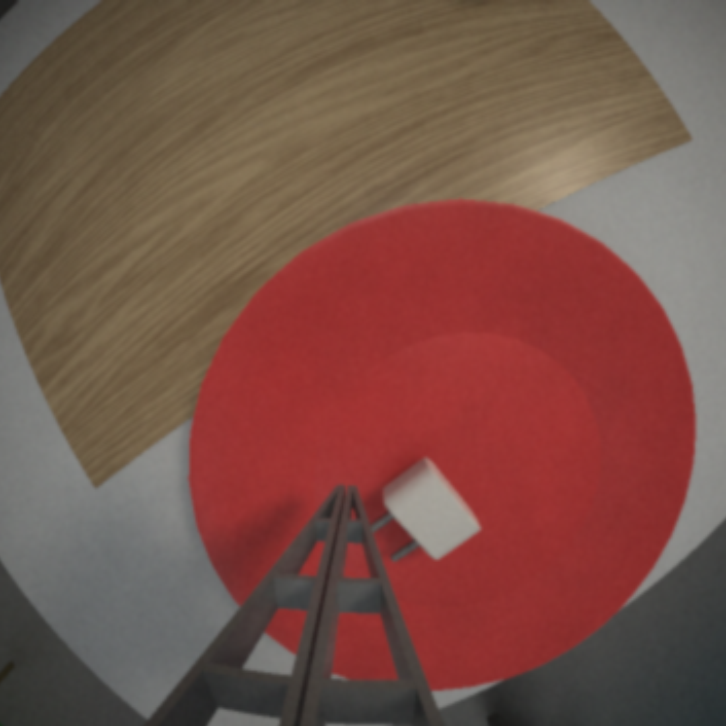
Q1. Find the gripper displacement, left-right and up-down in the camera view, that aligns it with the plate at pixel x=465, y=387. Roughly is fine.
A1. right 50 mm, up 32 mm

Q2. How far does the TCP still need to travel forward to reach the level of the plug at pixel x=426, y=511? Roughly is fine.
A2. around 16 mm

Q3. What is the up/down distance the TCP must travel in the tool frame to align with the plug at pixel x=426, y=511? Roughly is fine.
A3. down 16 mm

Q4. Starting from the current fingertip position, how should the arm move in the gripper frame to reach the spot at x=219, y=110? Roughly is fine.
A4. left 68 mm, up 172 mm, forward 39 mm

